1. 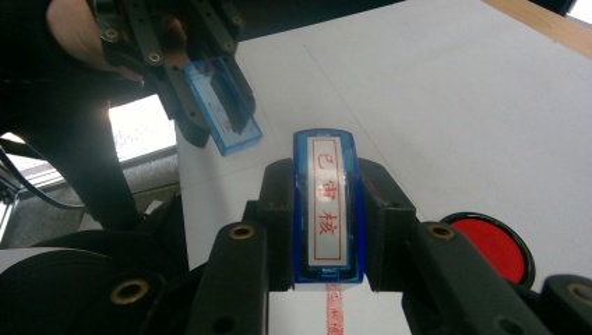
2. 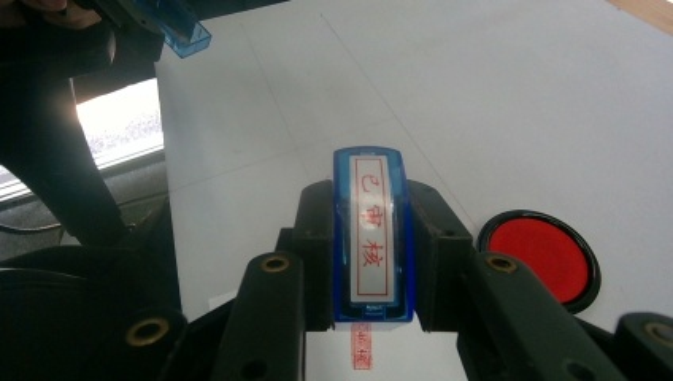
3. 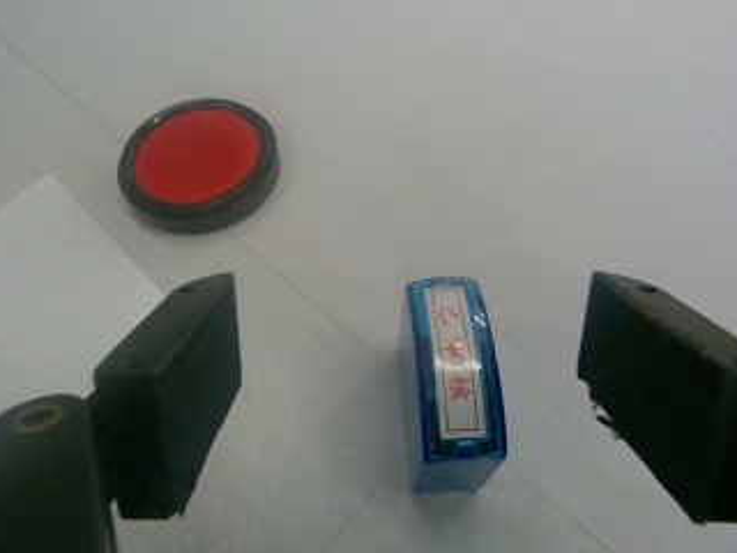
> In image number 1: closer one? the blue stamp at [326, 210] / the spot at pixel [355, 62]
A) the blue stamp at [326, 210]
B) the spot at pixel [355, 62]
A
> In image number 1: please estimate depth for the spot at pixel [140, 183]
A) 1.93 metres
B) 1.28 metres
B
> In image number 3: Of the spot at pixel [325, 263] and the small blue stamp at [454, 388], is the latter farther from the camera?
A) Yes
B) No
B
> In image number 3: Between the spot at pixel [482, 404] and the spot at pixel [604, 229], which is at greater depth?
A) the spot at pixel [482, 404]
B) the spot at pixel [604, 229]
B
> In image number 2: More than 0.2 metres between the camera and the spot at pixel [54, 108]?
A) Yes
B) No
A
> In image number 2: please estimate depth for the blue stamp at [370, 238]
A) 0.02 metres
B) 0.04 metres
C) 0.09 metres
C
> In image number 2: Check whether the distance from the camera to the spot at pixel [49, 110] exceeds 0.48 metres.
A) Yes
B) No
B
